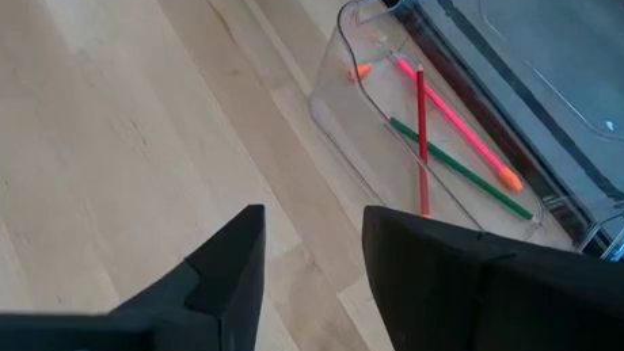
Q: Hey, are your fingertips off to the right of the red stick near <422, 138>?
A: No.
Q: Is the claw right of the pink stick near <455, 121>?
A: No.
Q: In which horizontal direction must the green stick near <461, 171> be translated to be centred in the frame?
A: Left.
